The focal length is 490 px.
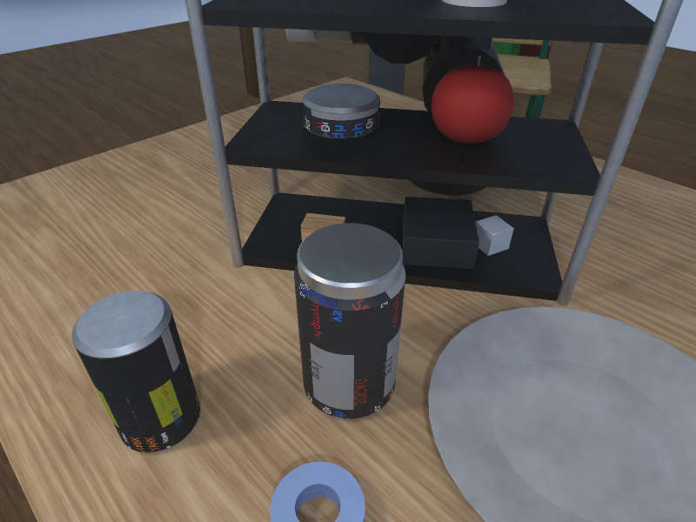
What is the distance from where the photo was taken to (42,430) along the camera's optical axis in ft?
1.348

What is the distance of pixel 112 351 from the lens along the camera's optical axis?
1.054ft

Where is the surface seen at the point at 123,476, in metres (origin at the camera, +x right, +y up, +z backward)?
(-0.174, -0.167, -0.379)

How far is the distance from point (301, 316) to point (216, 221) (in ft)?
1.115

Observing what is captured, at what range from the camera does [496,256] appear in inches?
22.88

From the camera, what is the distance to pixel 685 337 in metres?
0.494

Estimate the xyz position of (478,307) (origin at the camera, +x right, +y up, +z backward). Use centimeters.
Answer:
(14.2, -5.0, -52.9)

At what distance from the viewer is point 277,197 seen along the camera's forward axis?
689 millimetres

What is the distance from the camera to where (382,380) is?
0.397m

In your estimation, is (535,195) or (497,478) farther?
(535,195)

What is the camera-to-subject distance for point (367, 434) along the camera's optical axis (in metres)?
0.408

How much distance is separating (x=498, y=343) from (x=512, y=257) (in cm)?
14.4

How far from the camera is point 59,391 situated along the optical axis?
1.451ft

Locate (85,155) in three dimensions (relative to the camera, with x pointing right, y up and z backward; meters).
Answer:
(-1.279, 0.515, -2.385)

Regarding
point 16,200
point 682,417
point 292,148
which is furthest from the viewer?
point 16,200

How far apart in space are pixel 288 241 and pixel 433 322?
20.8 cm

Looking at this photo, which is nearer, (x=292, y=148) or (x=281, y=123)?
(x=292, y=148)

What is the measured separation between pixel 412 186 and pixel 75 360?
0.494 metres

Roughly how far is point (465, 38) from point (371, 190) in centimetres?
23.7

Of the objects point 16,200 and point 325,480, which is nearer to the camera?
point 325,480

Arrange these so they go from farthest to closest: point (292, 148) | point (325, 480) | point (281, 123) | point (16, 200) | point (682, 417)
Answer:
1. point (16, 200)
2. point (281, 123)
3. point (292, 148)
4. point (682, 417)
5. point (325, 480)

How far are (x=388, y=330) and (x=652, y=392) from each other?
25.9 centimetres

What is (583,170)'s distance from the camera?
470 mm
